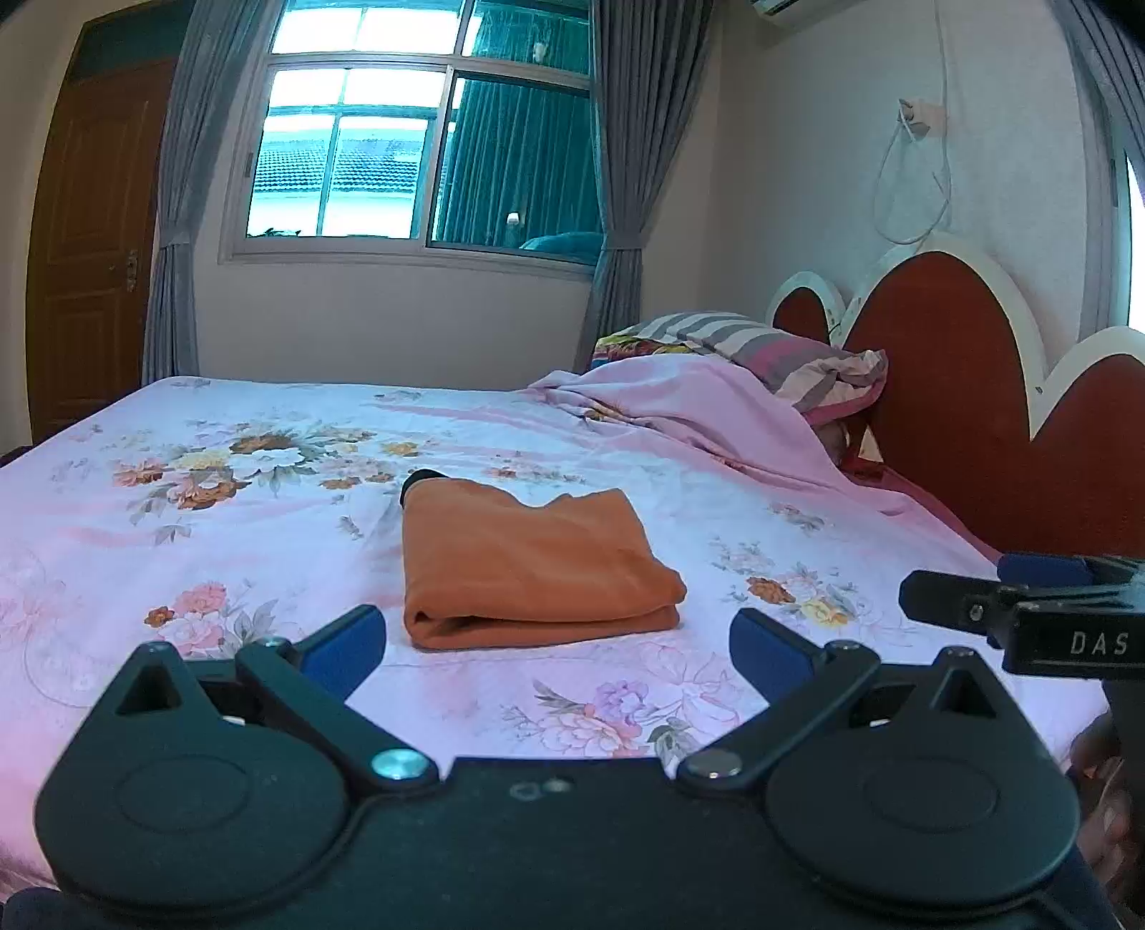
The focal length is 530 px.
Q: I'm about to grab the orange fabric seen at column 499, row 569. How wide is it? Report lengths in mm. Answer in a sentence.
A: The width of the orange fabric seen at column 499, row 569 is 243 mm.
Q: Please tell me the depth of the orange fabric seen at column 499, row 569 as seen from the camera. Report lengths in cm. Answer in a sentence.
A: From the viewpoint of this photo, the orange fabric seen at column 499, row 569 is 47.3 cm away.
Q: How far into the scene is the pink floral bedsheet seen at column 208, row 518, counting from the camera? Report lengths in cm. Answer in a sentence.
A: In camera coordinates, the pink floral bedsheet seen at column 208, row 518 has a depth of 57.5 cm.
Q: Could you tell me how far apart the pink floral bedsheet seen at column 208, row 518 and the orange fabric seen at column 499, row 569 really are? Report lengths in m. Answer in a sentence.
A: The distance separating the pink floral bedsheet seen at column 208, row 518 and the orange fabric seen at column 499, row 569 is roughly 0.412 m.
